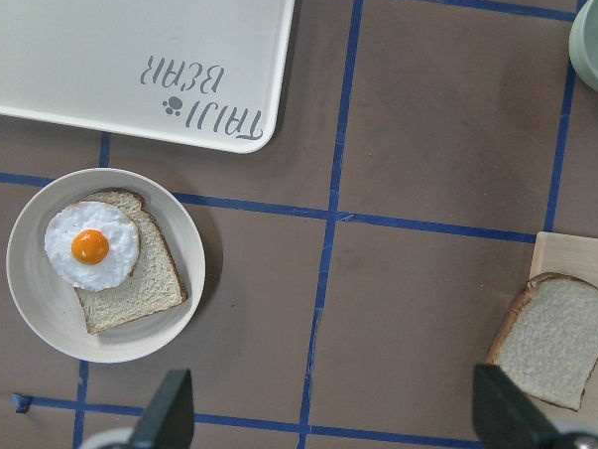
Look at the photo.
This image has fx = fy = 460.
In this image, the plate @ (46, 300) sits on the gripper's left.
Counting only the direction the gripper points, the plate @ (46, 300) is ahead of the jaw tips by 31.8 centimeters.
The approach-axis offset between the TCP and the bread @ (153, 289) is 31.2 centimeters.
With respect to the gripper tips, the lateral displacement of the bread @ (153, 289) is 16.1 centimeters left.
To grasp the egg-topped slice @ (91, 239), the jaws have to slide left.
